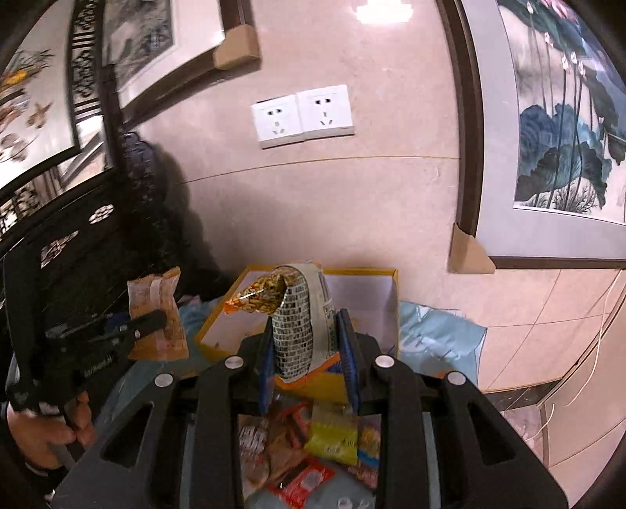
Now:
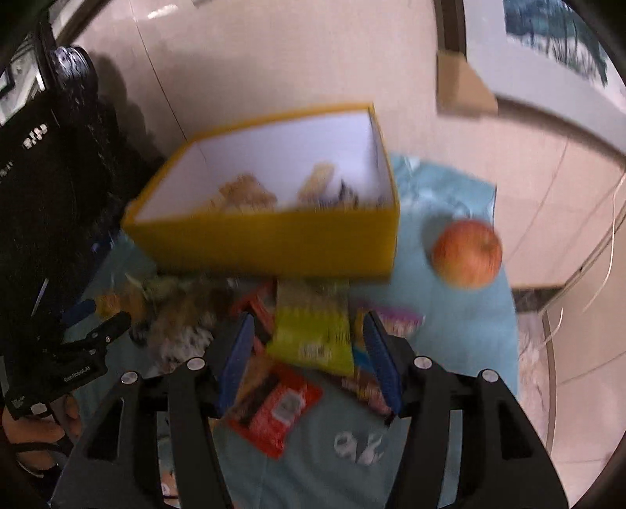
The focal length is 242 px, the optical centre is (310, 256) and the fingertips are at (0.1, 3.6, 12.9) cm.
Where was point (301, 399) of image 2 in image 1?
[320, 476]
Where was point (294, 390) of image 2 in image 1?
[317, 470]
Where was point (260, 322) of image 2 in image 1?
[298, 427]
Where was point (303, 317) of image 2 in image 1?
[328, 428]
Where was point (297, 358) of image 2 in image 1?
[322, 453]
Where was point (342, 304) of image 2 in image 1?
[355, 424]
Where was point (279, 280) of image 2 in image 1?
[314, 402]
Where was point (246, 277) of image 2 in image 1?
[289, 395]
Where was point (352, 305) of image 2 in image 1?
[361, 425]
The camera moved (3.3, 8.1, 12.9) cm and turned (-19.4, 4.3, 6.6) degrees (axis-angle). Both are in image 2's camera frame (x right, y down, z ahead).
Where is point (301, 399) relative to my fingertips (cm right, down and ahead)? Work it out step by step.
In image 1: (320, 476)
Lens distortion: too large to triangulate
Depth by eye ≈ 18.8 cm
Right of the camera ≈ -0.8 cm
Down from the camera ≈ 12.8 cm
From the fingertips = (right, down, depth) - fingertips = (-0.8, 12.8, 18.8) - (0.1, 3.6, 12.9) = (-0.9, 9.2, 5.9) cm
Is that point where the fingertips would close? no
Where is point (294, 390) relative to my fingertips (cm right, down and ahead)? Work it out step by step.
In image 1: (317, 470)
Lens distortion: too large to triangulate
Depth by eye ≈ 19.3 cm
Right of the camera ≈ -1.4 cm
Down from the camera ≈ 12.1 cm
From the fingertips = (right, down, depth) - fingertips = (-1.4, 12.1, 19.3) - (0.1, 3.6, 12.9) = (-1.5, 8.5, 6.4) cm
Is that point where the fingertips would close? no
